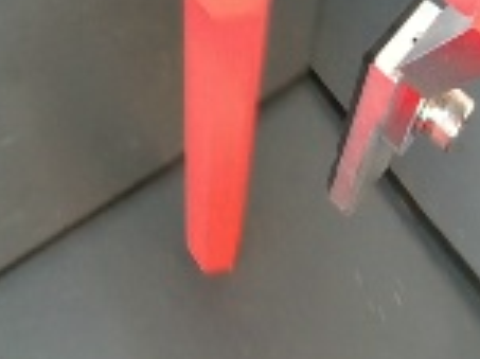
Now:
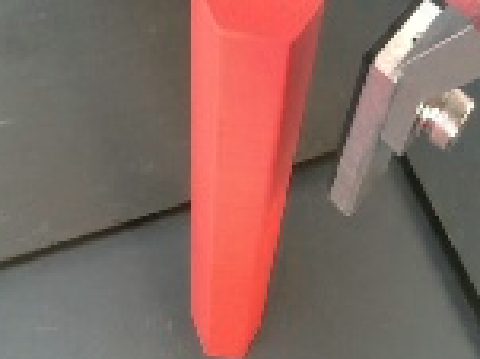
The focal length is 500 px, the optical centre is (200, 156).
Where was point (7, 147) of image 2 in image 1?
[19, 157]
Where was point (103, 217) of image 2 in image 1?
[102, 194]
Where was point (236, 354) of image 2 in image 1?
[228, 264]
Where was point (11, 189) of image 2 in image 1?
[26, 191]
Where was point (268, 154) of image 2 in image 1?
[246, 93]
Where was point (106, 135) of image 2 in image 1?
[96, 126]
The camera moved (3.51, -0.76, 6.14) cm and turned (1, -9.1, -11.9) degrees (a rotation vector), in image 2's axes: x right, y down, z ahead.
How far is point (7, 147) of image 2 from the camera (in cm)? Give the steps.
In image 1: (19, 157)
Lens distortion: small
Corrected for the turn = (19, 157) rotated by (-1, 9.1, 11.9) degrees = (107, 138)
Parallax in x = 107 - 7 = 100 px
Pixels from centre = 107 - 200 = -93 px
Depth = (focal length * move right - pixels from centre * move ahead) / parallax = (500 * 3.51 - (-93) * 6.14) / 100 = (1755 - (-571.02)) / 100 = 2326.02 / 100 = 23.3 cm
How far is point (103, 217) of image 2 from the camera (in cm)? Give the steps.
In image 1: (102, 194)
Lens distortion: small, but non-square pixels can throw off triangulation
Depth: about 25.2 cm
